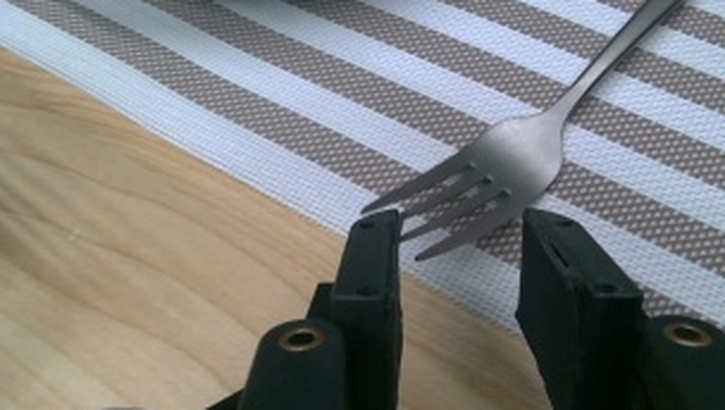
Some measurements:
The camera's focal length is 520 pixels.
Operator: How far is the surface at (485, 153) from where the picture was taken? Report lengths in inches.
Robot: 5.4 in.
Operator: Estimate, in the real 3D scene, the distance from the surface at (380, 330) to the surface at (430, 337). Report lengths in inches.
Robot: 2.2 in.
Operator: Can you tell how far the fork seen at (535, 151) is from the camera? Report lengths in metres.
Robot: 0.136 m.
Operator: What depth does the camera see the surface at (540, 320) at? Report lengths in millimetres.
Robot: 85 mm.
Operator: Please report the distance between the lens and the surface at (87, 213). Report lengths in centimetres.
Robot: 15.1 cm.
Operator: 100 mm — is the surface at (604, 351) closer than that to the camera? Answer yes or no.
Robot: Yes.
